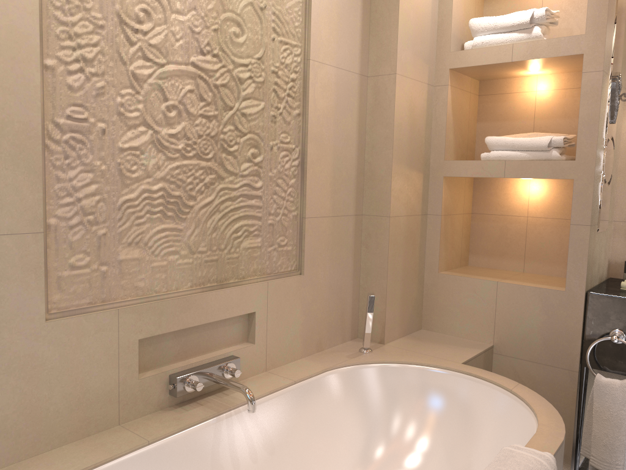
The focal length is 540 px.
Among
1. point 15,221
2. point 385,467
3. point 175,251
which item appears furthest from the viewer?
point 385,467

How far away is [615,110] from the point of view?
241cm

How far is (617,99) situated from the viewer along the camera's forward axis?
240 cm

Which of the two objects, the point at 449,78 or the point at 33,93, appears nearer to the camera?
the point at 33,93

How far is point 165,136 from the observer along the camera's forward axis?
1718 mm

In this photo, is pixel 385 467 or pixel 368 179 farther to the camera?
pixel 368 179

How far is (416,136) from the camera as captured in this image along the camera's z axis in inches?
103

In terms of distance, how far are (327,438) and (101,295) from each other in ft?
3.42

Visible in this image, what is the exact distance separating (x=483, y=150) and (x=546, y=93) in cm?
42

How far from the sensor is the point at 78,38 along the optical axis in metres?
1.48

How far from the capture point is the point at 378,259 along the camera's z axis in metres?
2.54

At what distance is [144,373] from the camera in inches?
68.7

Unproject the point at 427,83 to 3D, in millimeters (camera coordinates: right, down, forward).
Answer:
(556, -738, 2646)

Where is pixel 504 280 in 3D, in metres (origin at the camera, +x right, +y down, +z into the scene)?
(0.92, 0.22, 2.59)

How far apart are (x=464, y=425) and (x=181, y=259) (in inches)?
50.8

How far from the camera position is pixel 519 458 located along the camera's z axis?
1.44m

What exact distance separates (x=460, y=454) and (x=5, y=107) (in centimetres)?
193

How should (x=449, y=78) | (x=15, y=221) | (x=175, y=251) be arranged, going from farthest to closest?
1. (x=449, y=78)
2. (x=175, y=251)
3. (x=15, y=221)

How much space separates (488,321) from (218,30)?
178cm

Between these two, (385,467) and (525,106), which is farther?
(525,106)

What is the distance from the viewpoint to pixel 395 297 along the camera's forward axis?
2.59 m

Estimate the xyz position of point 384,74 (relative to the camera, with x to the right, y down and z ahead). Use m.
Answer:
(0.32, -0.72, 2.46)

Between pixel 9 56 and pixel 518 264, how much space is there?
246 centimetres
